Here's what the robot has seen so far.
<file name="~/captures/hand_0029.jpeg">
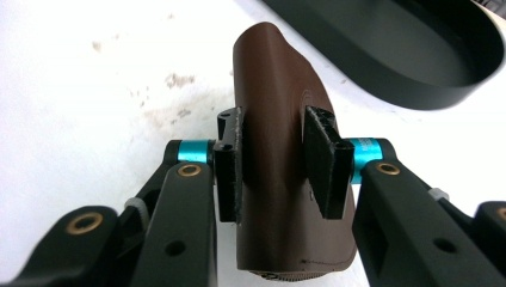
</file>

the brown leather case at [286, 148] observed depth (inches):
4
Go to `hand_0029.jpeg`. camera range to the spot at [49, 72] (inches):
7
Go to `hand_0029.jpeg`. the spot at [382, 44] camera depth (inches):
10
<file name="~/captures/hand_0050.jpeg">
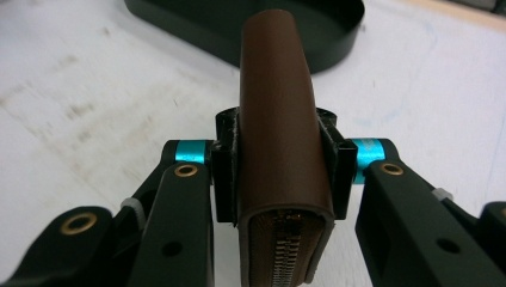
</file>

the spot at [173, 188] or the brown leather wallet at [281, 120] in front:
spot at [173, 188]
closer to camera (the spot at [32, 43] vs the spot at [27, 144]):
spot at [27, 144]
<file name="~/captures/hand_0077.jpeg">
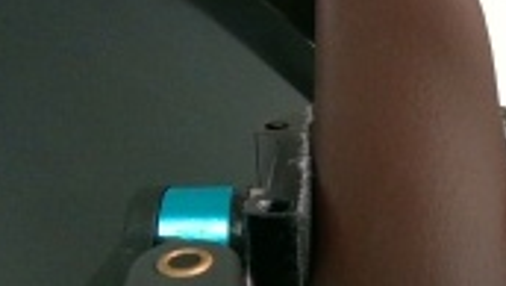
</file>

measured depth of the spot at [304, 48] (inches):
9
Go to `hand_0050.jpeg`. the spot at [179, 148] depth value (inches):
4
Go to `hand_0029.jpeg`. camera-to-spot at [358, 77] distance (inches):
8
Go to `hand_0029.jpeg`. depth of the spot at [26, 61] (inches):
8
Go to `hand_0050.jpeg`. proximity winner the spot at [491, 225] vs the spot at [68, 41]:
spot at [491, 225]
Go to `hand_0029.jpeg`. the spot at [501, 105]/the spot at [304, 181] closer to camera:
spot at [304, 181]
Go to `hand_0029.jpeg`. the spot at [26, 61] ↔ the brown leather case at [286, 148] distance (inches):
8
